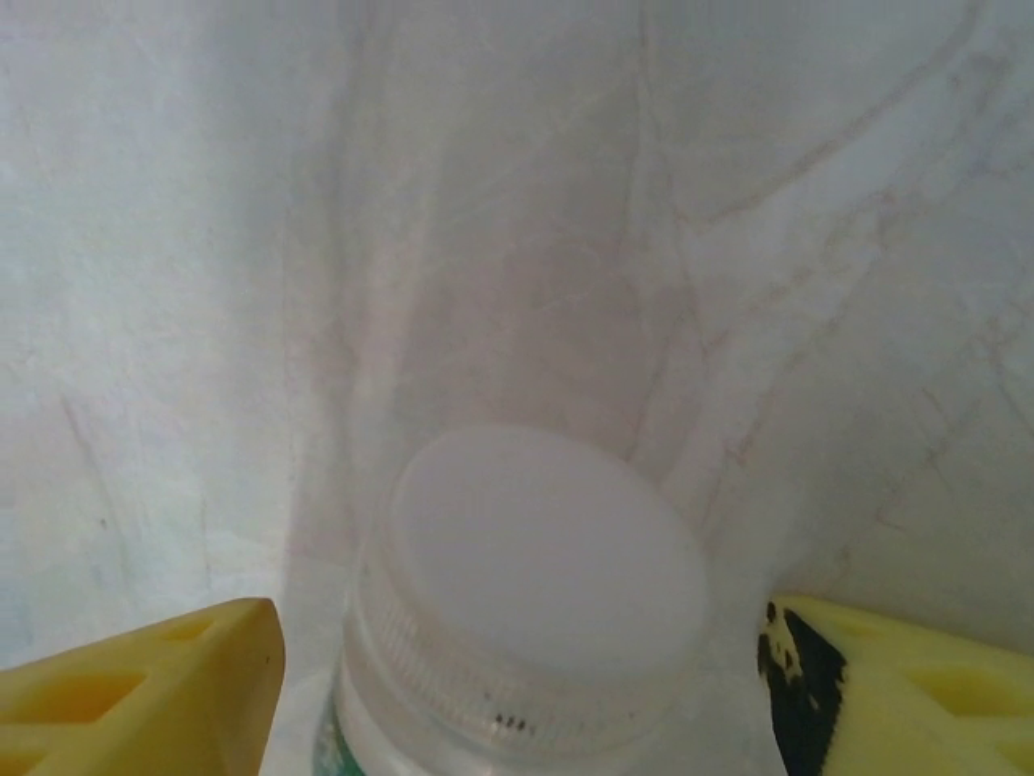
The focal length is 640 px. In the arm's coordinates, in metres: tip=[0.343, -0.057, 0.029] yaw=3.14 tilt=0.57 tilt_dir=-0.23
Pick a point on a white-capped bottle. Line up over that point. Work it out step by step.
White-capped bottle: pixel (543, 566)
Spot straight below the gripper: (539, 607)
Error right in the image ≈ -0.001 m
Error up in the image ≈ 0.004 m
Image right, in the arm's axes = (cos(yaw), sin(yaw)) = (cos(3.14), sin(3.14)) = (-1.000, 0.002)
Image up, in the arm's axes = (-sin(yaw), cos(yaw)) = (-0.002, -1.000)
Move = error right × image right + error up × image up = -0.001 × (-1.000, 0.002) + 0.004 × (-0.002, -1.000) = (0.001, -0.004) m
New position = tip + move = (0.343, -0.057) + (0.001, -0.004) = (0.344, -0.061) m
Length of the move = √(0.001² + (-0.004)²) = 0.004 m
Lined up before moving (within 0.02 m)? 0.004 < 0.02, so yes
